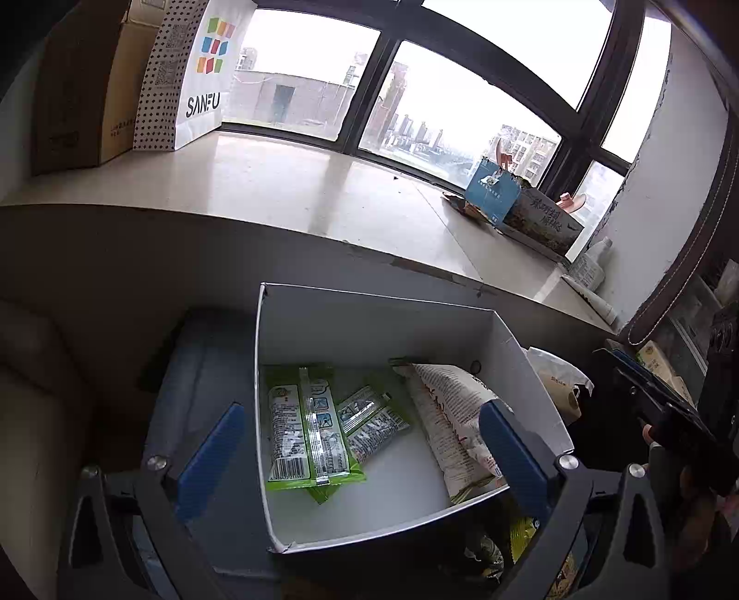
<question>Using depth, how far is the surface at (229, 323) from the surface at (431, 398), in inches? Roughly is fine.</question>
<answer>About 10 inches</answer>
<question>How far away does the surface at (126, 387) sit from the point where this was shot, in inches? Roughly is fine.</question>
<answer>About 18 inches</answer>
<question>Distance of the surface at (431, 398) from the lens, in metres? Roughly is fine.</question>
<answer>About 0.31 metres</answer>
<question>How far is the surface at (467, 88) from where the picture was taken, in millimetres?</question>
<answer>About 596 millimetres</answer>
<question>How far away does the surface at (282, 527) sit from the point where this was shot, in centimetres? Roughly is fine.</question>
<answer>About 19 centimetres</answer>
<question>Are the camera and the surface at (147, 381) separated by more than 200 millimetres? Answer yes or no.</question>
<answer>Yes</answer>
